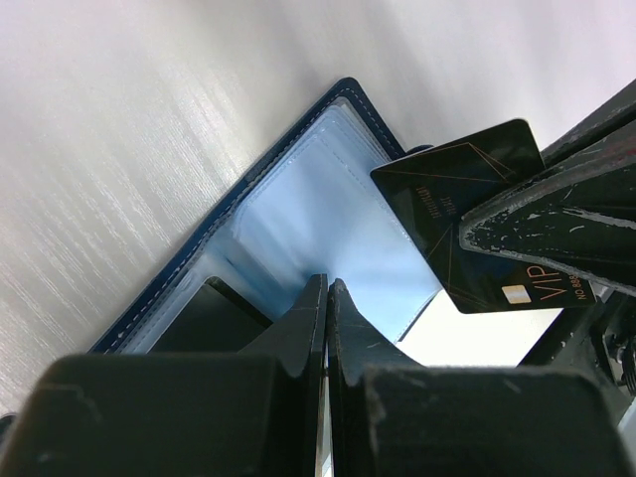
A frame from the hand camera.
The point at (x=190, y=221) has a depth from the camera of 5.1 inches.
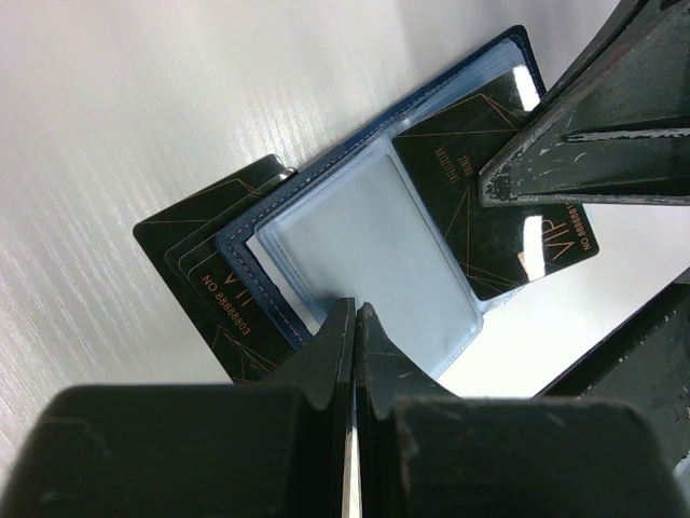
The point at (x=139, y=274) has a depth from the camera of 5.1 inches.
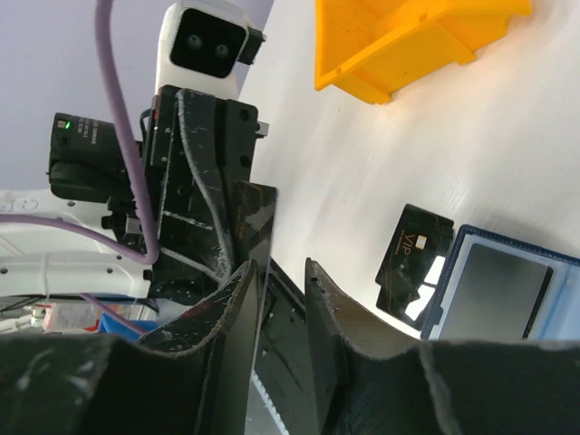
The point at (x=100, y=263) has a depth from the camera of 16.4 inches.
